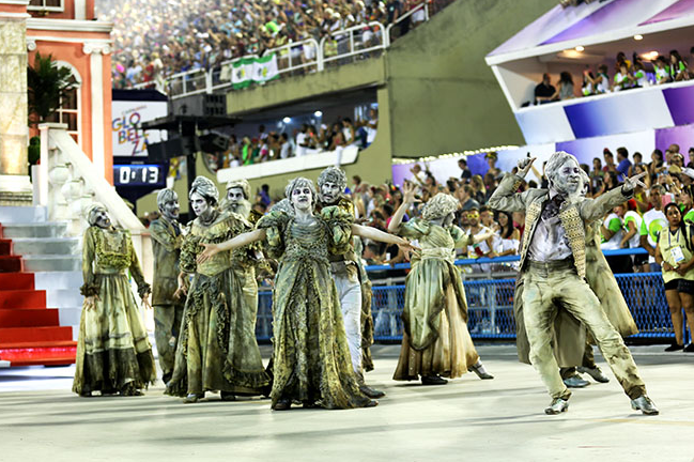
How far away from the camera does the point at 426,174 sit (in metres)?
26.1

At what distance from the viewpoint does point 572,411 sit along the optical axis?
9969 millimetres

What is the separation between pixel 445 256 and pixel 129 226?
5851 millimetres

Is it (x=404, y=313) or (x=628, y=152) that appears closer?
(x=404, y=313)

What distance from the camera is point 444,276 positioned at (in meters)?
13.2

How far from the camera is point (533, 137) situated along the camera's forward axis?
88.5 feet

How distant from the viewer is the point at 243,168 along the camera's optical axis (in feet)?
114

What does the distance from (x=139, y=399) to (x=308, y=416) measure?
2.96 meters

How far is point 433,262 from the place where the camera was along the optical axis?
13.3 m

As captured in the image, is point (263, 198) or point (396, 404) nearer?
point (396, 404)

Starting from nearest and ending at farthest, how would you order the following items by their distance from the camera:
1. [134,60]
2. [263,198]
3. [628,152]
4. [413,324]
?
[413,324] → [628,152] → [263,198] → [134,60]

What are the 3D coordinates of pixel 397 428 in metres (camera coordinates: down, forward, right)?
(1.41, 9.22, 0.36)

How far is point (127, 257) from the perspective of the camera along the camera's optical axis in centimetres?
1355

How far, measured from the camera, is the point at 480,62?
108 ft

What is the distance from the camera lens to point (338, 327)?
1097 centimetres

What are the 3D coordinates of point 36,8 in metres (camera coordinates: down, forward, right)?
(-4.15, 23.87, -5.77)

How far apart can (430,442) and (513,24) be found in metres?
25.5

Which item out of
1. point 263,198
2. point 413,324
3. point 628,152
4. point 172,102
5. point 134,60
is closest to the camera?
point 413,324

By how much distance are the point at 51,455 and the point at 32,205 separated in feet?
38.6

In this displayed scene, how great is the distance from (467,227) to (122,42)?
106ft

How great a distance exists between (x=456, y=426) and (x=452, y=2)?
950 inches

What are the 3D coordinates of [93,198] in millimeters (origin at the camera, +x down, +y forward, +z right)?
(-472, 18554, -3664)
